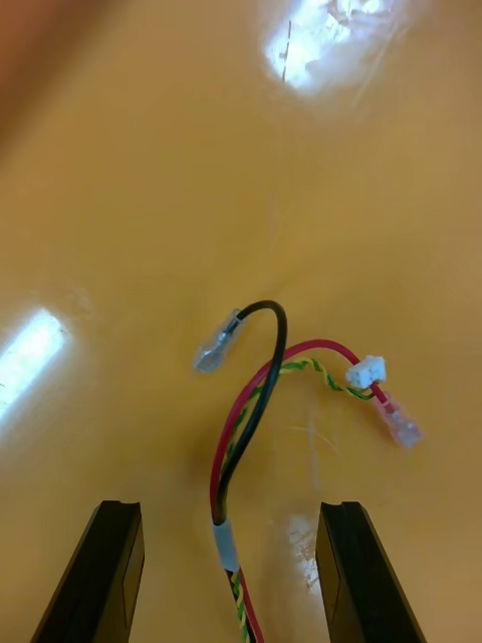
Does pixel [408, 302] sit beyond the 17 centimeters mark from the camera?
no
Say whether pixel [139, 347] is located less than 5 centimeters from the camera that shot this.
no
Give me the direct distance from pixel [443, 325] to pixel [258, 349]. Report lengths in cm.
5.2 centimeters
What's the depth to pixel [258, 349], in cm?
11.4 centimeters
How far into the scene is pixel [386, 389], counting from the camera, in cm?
11.5 centimeters
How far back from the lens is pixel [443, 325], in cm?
11.1 centimeters
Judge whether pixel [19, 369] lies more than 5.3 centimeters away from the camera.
yes
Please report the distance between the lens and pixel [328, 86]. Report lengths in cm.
10.0 centimeters
